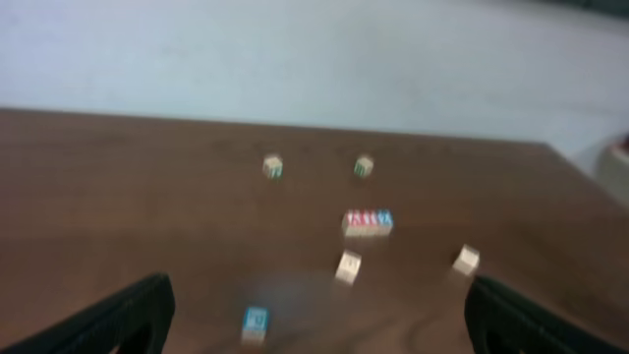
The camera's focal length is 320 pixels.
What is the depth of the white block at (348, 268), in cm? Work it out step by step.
Real size ≈ 4.5 cm
Opposite edges: (344, 281), (353, 254)
Apparent size = √((353 - 344)² + (281 - 254)²) = 28 px
Depth = focal length × real size / apparent size = 320 × 4.5 / 28 = 51.4 cm
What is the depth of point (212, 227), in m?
0.549
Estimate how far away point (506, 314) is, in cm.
7.5
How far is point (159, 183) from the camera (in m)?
0.602
